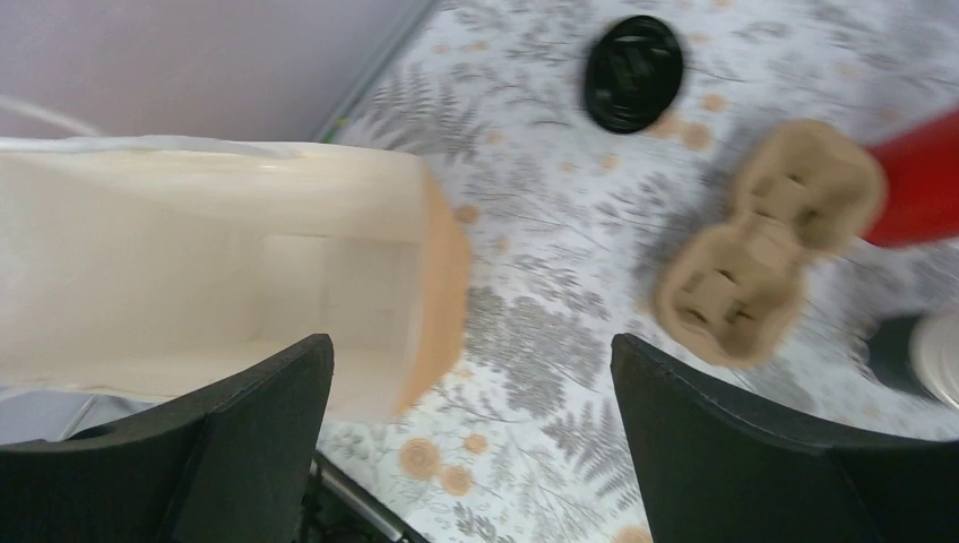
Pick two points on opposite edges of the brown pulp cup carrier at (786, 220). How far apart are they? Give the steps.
Real size: about 21.8 cm
Edges: (689, 347), (849, 140)
Apparent size = sqrt((849 - 689)^2 + (347 - 140)^2) = 262 px
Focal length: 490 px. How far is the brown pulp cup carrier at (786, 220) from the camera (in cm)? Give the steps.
Distance from the camera = focal length * real size / apparent size = 490 * 21.8 / 262 = 40.8 cm
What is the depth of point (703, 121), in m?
0.476
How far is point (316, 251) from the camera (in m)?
0.482
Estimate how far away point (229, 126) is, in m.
0.405
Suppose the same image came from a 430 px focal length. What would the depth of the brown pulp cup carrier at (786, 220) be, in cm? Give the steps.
Distance from the camera = focal length * real size / apparent size = 430 * 21.8 / 262 = 35.8 cm
